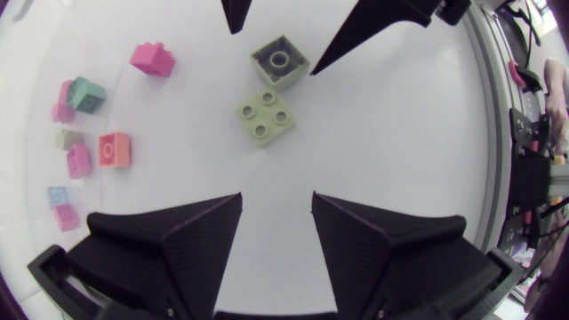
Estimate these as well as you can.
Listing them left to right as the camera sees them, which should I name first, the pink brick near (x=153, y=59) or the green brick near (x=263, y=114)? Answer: The pink brick.
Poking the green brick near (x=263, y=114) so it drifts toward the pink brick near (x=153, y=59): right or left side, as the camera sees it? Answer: Right.
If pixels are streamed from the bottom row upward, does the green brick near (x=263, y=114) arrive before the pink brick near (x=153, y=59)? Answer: Yes.
